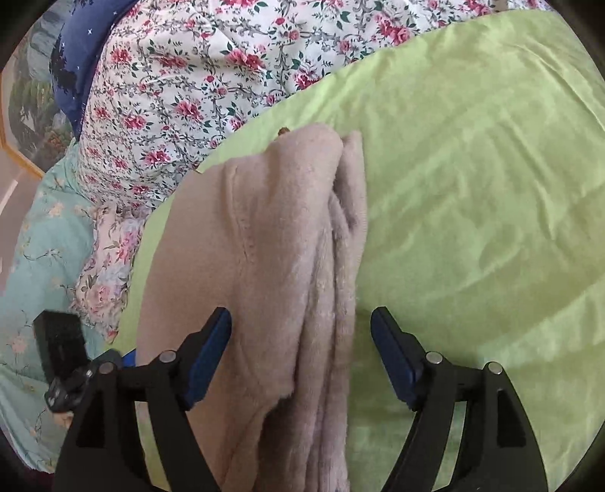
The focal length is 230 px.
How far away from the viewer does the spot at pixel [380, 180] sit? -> Approximately 0.147 meters.
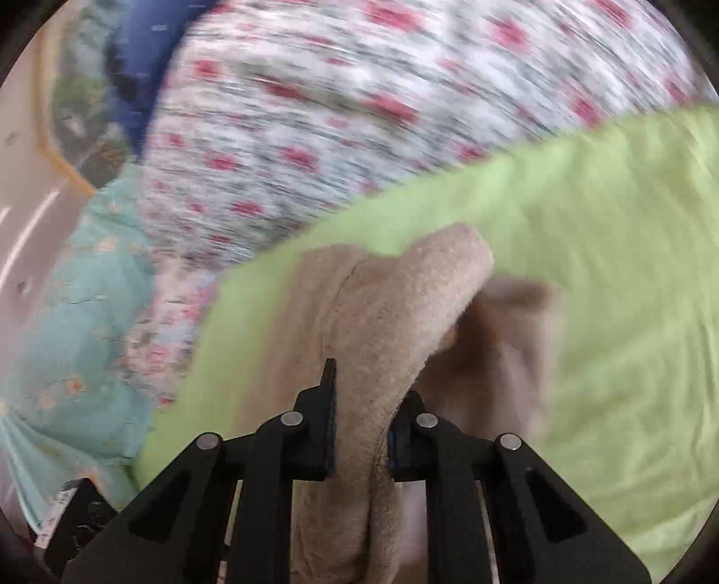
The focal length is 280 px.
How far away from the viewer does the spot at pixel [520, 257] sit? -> Approximately 0.178 meters.
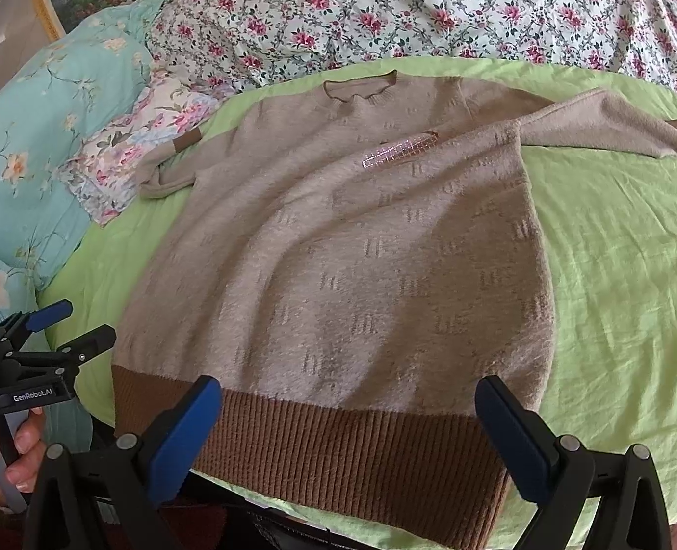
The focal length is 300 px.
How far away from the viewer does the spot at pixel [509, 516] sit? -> Approximately 0.106 meters.
